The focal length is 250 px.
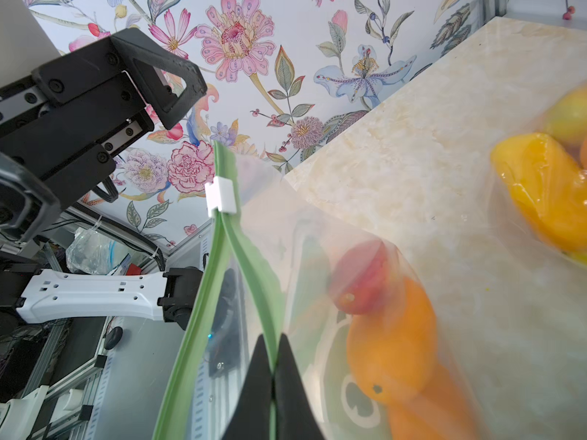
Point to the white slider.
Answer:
[220,194]

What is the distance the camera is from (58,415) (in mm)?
650

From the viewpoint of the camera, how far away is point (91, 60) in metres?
0.140

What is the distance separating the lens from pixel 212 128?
0.573m

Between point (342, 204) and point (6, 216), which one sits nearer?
point (6, 216)

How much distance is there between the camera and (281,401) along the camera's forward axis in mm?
66

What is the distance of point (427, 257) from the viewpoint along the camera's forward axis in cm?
36.4

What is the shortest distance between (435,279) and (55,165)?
40.5 cm

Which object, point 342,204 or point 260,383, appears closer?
point 260,383

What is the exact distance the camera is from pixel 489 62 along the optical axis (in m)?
0.462

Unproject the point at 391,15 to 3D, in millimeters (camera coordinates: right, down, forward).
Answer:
(202, -396, 511)

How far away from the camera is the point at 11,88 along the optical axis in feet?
0.396

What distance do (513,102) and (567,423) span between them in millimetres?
388

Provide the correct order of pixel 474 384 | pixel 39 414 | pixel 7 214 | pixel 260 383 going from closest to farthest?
pixel 260 383 < pixel 7 214 < pixel 474 384 < pixel 39 414

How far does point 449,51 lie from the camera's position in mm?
530

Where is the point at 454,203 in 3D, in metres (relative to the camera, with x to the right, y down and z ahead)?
(0.234, -0.024, 0.379)

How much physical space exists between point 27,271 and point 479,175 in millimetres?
686

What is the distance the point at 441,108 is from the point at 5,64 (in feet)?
1.864
